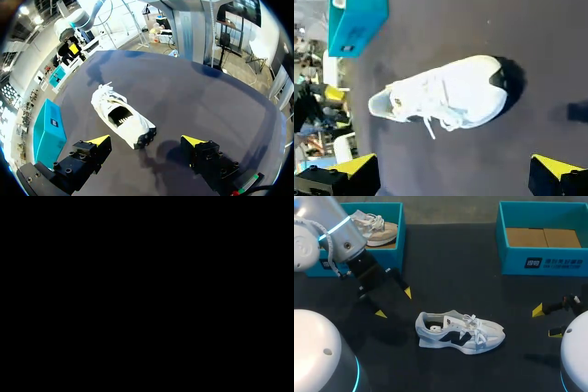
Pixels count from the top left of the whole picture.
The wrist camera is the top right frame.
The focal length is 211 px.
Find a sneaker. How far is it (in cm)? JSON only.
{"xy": [447, 95], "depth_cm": 29.2}
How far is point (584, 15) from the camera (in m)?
0.209
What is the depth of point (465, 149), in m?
0.374
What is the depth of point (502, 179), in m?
0.312
